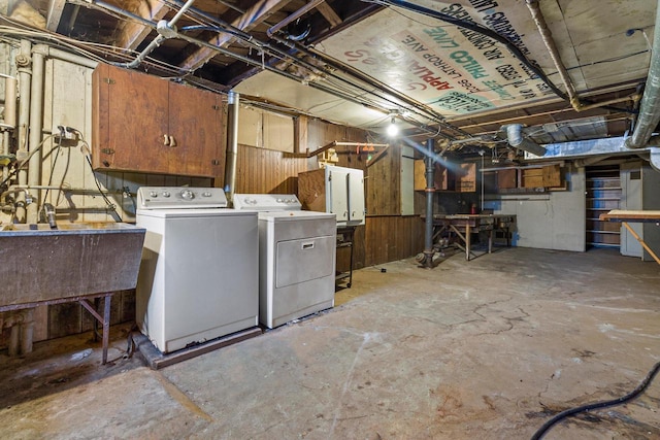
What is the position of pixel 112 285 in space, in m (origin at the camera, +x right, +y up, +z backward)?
(-1.39, -0.42, -1.94)

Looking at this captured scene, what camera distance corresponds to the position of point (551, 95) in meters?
3.46

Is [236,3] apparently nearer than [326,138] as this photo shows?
Yes

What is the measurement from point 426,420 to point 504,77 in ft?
10.1

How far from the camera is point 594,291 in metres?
3.91

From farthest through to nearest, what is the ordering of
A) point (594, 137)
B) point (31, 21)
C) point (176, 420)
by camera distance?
point (594, 137) > point (31, 21) > point (176, 420)

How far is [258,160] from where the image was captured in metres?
3.76

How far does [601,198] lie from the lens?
26.3 feet

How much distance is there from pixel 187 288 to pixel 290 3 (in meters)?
2.16

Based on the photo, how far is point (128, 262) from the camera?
76.6 inches

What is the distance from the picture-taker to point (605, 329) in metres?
2.71

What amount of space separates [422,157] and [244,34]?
5.00 meters

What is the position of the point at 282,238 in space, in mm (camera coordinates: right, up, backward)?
(-427, -165, -2711)

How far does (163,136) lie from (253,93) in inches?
49.3

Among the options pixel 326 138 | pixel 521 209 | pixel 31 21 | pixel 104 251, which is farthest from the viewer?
pixel 521 209

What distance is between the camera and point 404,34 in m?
2.28

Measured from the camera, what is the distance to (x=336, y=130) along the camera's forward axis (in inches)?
190

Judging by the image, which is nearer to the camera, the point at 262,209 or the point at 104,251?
the point at 104,251

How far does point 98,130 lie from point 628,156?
958cm

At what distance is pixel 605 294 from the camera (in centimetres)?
378

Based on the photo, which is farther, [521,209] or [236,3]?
[521,209]

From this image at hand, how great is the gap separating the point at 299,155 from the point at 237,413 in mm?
3239

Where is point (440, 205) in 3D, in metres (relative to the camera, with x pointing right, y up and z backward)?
(2.74, 0.36, -7.52)
